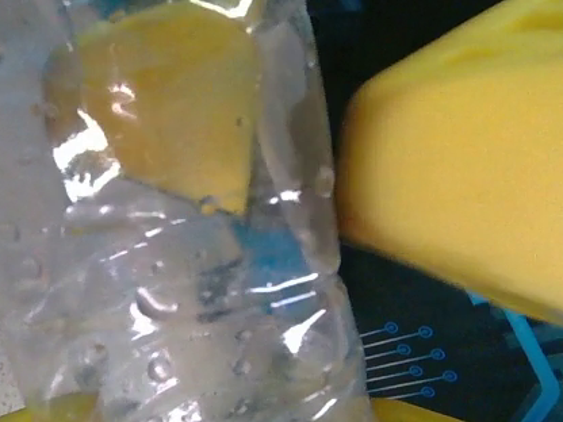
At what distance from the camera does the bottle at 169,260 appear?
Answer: 0.058 m
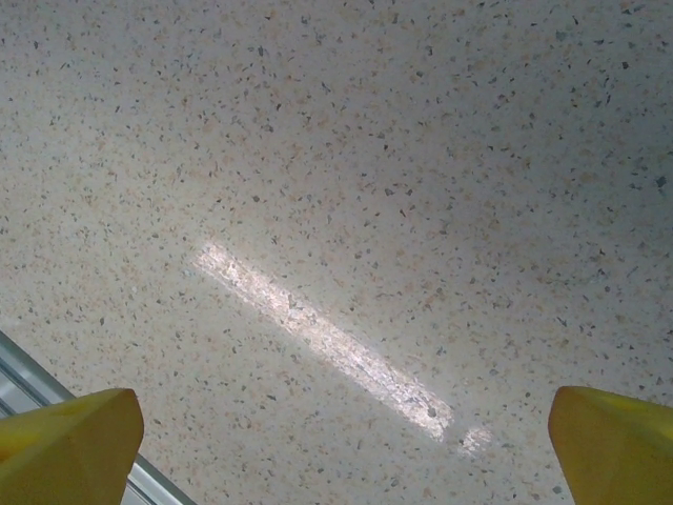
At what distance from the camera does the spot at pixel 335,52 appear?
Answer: 0.196 m
